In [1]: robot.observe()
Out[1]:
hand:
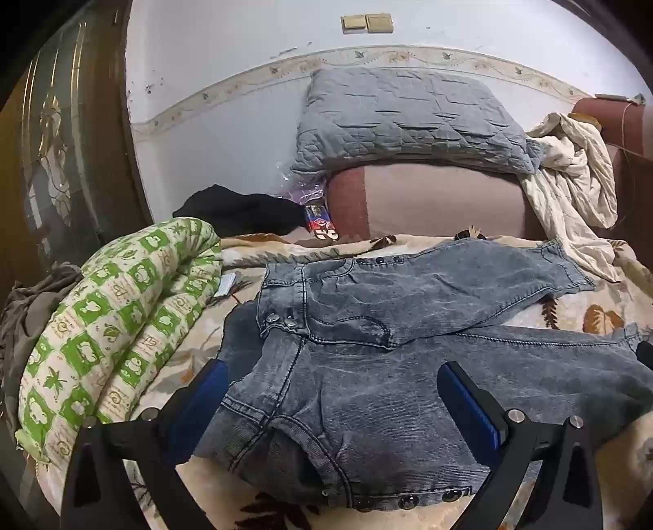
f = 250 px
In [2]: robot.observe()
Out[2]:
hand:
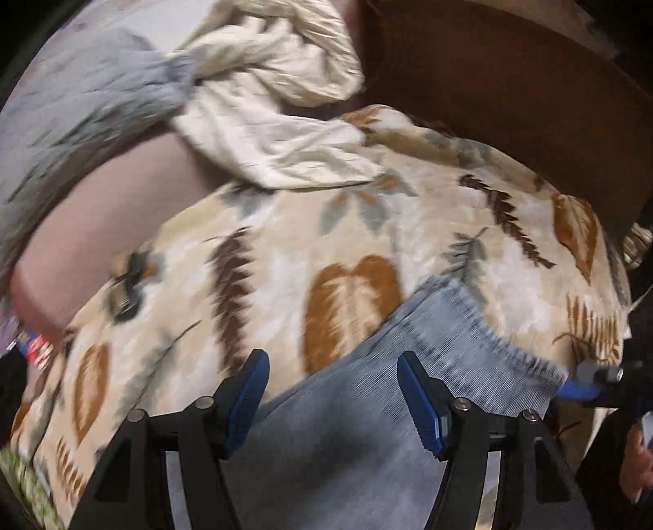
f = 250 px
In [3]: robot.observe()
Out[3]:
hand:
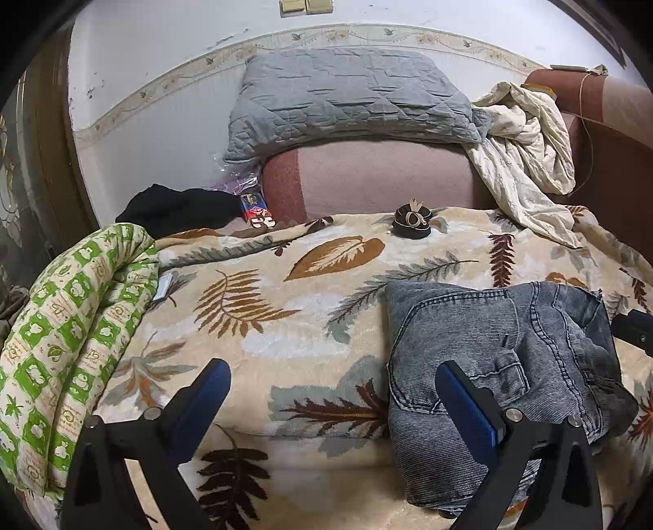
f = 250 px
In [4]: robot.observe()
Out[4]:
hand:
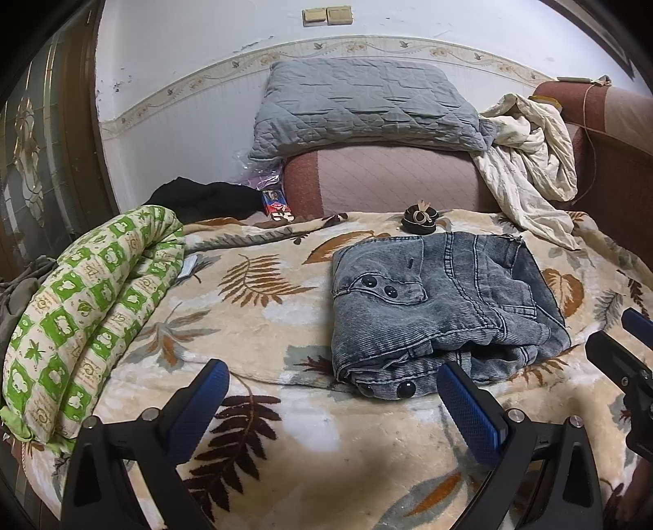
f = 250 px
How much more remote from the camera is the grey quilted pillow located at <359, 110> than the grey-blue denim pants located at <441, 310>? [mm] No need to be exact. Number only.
298
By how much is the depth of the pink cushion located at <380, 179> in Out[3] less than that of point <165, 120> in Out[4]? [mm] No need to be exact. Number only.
157
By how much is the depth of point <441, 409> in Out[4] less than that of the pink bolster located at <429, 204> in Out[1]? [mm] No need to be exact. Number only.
342
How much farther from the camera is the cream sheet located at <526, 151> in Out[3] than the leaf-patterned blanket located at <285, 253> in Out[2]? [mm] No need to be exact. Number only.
155
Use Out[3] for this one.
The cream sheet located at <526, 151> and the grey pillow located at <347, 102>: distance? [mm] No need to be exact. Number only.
488
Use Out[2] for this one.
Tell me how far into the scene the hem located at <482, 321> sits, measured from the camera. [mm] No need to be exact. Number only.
197
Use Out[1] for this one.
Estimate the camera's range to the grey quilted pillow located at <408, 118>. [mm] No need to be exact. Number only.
460
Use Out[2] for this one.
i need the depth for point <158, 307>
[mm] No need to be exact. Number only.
262
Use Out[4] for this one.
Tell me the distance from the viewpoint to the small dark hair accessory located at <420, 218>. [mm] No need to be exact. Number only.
457
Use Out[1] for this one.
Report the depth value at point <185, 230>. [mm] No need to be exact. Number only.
343
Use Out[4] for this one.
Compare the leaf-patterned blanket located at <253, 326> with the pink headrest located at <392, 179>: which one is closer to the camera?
leaf-patterned blanket
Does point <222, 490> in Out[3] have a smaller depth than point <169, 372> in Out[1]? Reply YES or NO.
YES
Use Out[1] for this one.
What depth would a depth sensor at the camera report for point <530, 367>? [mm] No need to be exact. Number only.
199
